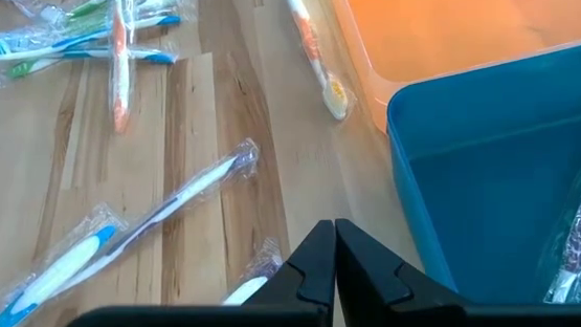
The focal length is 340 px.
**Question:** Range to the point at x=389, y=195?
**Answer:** 8.7 in

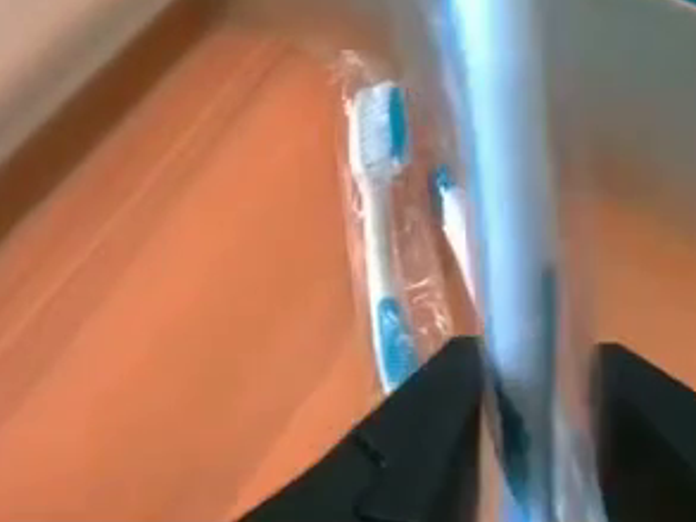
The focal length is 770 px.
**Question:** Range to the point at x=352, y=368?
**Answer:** 7.7 in

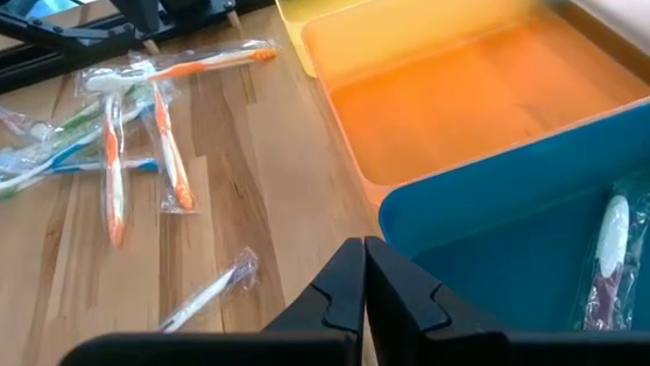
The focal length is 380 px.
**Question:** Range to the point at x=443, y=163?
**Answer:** 11.2 in

